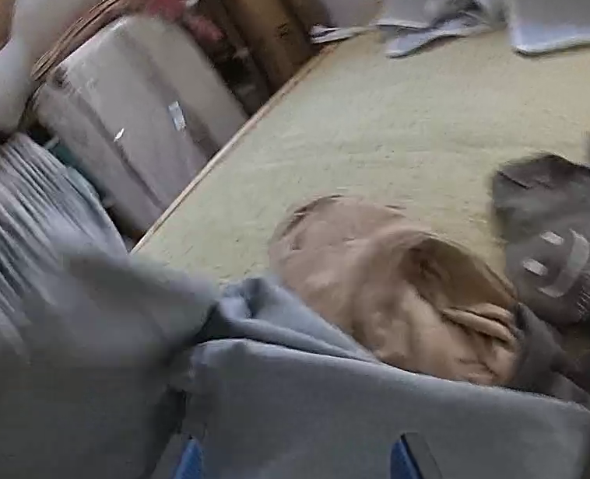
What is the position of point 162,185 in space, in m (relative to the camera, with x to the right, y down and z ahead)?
(-0.316, -0.136, 1.121)

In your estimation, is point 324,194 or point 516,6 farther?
point 516,6

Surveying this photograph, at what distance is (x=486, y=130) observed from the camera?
538mm

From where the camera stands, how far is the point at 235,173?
815mm

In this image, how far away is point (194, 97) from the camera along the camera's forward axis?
1.14m

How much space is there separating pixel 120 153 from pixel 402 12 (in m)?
0.69

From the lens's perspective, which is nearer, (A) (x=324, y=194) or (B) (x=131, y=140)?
(A) (x=324, y=194)

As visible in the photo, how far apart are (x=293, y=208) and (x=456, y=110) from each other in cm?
25.5

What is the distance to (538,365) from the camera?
248 millimetres

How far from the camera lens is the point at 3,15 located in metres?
1.21

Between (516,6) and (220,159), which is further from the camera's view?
(220,159)

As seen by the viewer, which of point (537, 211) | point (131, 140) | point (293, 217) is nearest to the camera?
point (537, 211)

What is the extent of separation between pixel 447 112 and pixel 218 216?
0.36m

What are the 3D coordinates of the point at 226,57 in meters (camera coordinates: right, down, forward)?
(-0.204, -0.562, 1.390)

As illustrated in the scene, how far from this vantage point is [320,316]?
33.4 cm

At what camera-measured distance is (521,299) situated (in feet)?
0.98

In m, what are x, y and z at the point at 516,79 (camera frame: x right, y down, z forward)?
(0.303, -0.234, 0.596)

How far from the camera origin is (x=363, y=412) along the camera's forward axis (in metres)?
0.26

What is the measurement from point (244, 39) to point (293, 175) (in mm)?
867

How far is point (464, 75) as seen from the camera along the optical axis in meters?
0.68

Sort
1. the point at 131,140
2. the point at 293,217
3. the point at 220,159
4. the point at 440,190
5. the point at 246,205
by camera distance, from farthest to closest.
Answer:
the point at 131,140 → the point at 220,159 → the point at 246,205 → the point at 293,217 → the point at 440,190

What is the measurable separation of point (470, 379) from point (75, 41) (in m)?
1.14

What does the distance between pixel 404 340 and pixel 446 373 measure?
36 mm
